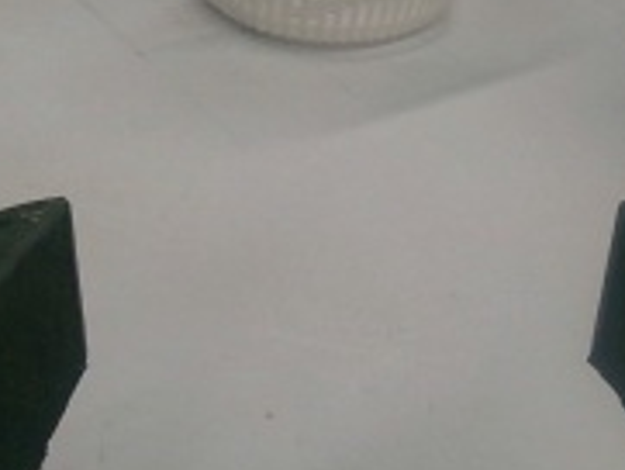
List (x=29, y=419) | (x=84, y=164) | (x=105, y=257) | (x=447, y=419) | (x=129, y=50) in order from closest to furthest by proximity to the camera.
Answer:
(x=29, y=419)
(x=447, y=419)
(x=105, y=257)
(x=84, y=164)
(x=129, y=50)

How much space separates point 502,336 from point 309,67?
0.496ft

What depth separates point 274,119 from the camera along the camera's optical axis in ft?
0.93

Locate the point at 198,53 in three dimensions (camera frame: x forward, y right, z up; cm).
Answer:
(31.2, -4.7, 7.4)

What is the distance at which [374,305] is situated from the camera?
21.8 centimetres

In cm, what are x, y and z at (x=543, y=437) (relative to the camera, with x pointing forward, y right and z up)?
(19.1, 6.0, -5.2)

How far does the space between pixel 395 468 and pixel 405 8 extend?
8.66 inches

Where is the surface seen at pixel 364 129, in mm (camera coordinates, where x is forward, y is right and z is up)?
(287, 19, 39)

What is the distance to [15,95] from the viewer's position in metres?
0.27

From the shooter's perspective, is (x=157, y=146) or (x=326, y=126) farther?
(x=326, y=126)

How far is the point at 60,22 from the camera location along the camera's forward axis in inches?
12.56

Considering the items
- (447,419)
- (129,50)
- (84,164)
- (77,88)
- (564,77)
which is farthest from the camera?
(564,77)

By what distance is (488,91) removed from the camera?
32.0 cm

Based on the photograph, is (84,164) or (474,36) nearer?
(84,164)

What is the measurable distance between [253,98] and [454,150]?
79 millimetres

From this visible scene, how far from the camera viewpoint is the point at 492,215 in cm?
25.7

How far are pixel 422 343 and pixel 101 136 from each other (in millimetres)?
134

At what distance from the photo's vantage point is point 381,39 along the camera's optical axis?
1.119ft

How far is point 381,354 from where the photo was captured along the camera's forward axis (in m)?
0.20

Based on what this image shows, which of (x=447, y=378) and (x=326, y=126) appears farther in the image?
(x=326, y=126)

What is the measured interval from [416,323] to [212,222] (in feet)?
0.23

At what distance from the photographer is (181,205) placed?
9.45 inches

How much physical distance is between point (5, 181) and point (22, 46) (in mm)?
86
